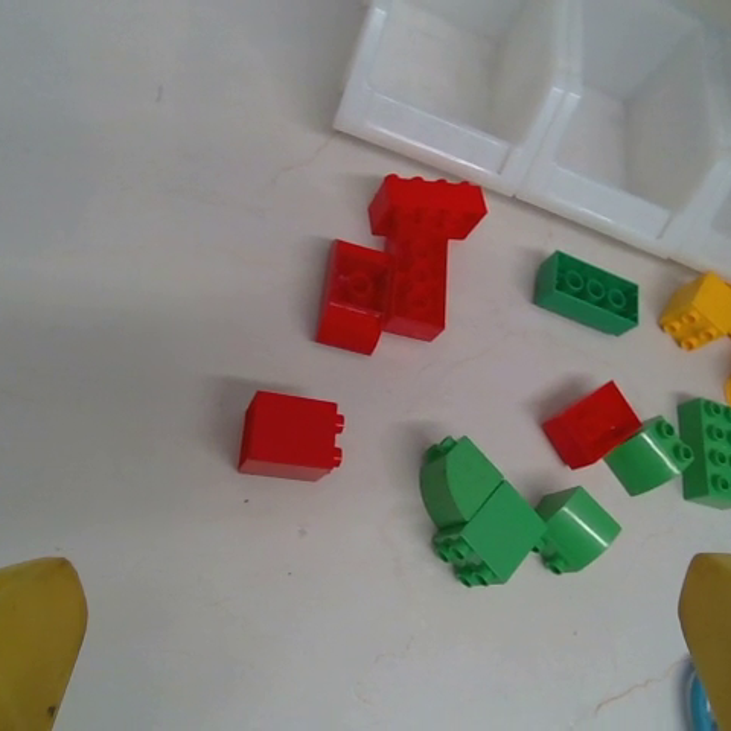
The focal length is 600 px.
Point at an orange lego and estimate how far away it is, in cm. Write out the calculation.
Location: (699, 312)
Edges: (675, 340), (728, 287)
Apparent span = sqrt((728 - 675)**2 + (340 - 287)**2) = 75 px
Real span ~ 5.0 cm
Depth = focal length * real span / apparent span = 600 * 5.0 / 75 = 40.0 cm
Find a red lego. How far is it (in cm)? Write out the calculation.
Location: (358, 273)
Edges: (346, 349), (363, 247)
Apparent span = sqrt((363 - 346)**2 + (349 - 247)**2) = 103 px
Real span ~ 5.7 cm
Depth = focal length * real span / apparent span = 600 * 5.7 / 103 = 33.2 cm
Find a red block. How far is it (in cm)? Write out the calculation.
Location: (290, 433)
Edges: (244, 431), (333, 442)
Apparent span = sqrt((333 - 244)**2 + (442 - 431)**2) = 90 px
Real span ~ 4.0 cm
Depth = focal length * real span / apparent span = 600 * 4.0 / 90 = 26.7 cm
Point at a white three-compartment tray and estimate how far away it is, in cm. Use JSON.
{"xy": [625, 118], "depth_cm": 48.0}
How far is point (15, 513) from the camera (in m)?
0.246
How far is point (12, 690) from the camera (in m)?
0.078
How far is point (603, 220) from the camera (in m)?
0.394
